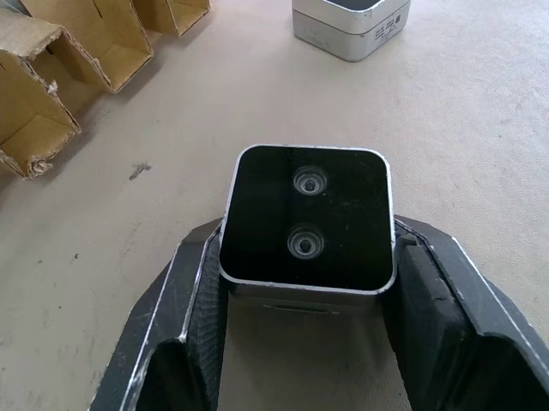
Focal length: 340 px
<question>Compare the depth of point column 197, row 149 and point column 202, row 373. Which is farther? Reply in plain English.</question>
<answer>Between point column 197, row 149 and point column 202, row 373, the more distant from the lens is point column 197, row 149.</answer>
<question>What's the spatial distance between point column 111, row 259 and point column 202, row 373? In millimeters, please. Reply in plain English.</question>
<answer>Between point column 111, row 259 and point column 202, row 373, the distance is 60mm.</answer>
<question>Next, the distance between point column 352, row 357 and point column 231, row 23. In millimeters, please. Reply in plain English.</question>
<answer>Measured point to point, point column 352, row 357 and point column 231, row 23 are 162mm apart.</answer>
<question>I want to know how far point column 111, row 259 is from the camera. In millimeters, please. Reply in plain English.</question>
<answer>The camera sees point column 111, row 259 at a depth of 106mm.</answer>
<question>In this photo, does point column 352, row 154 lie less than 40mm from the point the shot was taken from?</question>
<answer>No.</answer>
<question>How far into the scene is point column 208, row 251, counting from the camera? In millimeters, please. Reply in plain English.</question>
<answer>Point column 208, row 251 lies at roughly 75mm from the camera.</answer>
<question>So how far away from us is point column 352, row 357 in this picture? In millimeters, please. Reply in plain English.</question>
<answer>Point column 352, row 357 appears at a camera distance of 84mm.</answer>
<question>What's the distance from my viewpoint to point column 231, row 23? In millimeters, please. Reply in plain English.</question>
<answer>From the lens, point column 231, row 23 is about 172mm away.</answer>
